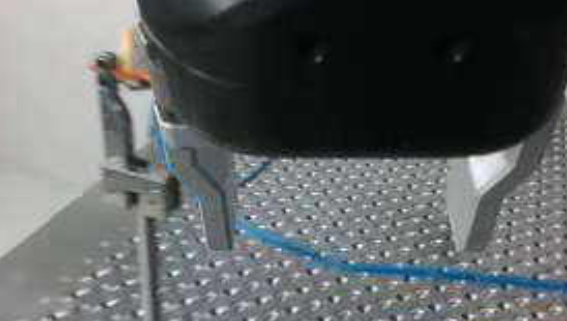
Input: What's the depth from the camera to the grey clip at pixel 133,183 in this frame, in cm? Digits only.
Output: 26.1
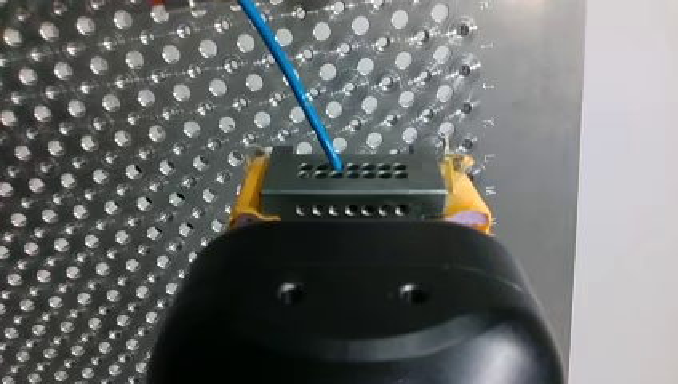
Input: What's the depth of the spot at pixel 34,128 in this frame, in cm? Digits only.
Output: 27.1
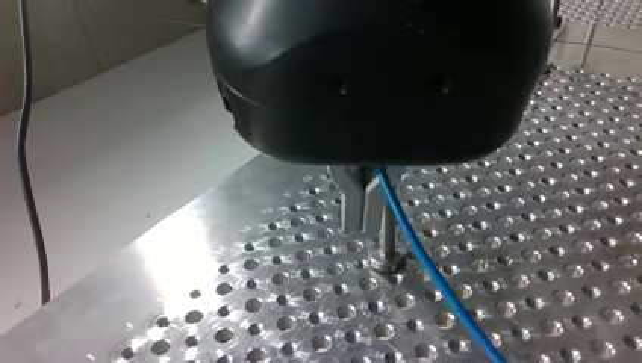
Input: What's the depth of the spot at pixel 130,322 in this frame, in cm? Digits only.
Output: 21.8
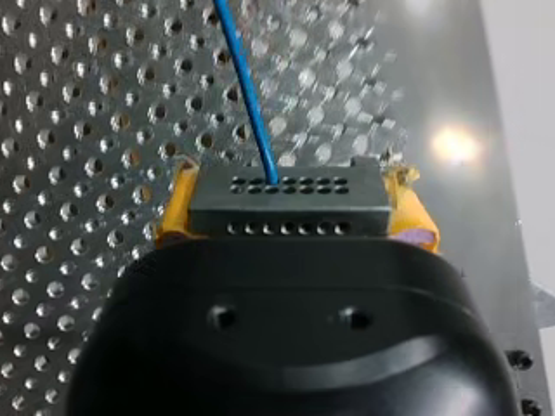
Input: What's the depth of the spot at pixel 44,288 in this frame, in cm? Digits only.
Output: 28.4
